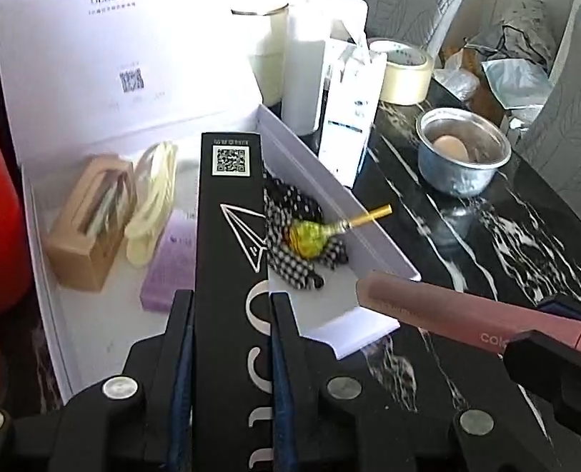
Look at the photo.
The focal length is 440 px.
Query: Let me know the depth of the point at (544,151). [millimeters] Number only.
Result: 589
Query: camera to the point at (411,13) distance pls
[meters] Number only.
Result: 0.64
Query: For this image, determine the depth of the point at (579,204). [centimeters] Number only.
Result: 54
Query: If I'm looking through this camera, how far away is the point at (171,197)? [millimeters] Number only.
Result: 350
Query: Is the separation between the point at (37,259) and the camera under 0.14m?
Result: no
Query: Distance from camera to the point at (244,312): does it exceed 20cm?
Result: no
